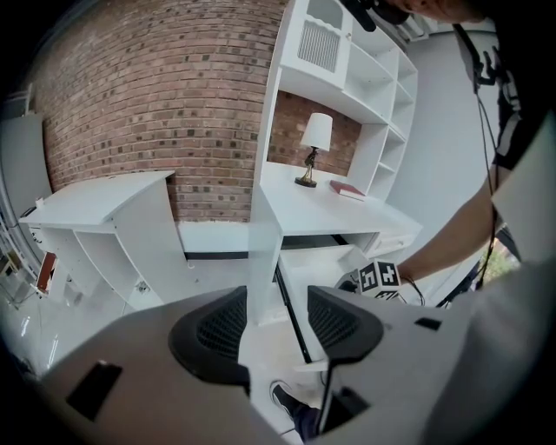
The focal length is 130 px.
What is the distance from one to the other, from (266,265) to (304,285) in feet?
0.475

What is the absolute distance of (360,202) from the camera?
0.660m

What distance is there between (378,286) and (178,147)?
1.064 metres

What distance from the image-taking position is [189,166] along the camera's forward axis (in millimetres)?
703

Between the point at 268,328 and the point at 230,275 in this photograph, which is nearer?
the point at 268,328

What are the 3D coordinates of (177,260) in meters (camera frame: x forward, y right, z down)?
(0.809, -0.733, 0.284)

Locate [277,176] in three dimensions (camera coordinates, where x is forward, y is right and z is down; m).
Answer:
(0.797, 0.000, -0.287)

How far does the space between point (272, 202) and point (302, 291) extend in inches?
11.71

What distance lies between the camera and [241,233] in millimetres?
1040

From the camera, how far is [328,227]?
0.343m

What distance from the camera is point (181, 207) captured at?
32.32 inches

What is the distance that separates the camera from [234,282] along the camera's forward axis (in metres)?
0.961

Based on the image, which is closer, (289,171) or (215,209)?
(289,171)

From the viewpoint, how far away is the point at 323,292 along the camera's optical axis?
3.20 inches

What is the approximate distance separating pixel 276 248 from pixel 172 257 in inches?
32.15

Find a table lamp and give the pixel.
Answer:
(314,148)

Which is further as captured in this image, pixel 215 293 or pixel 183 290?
pixel 183 290

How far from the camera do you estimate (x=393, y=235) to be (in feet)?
1.583
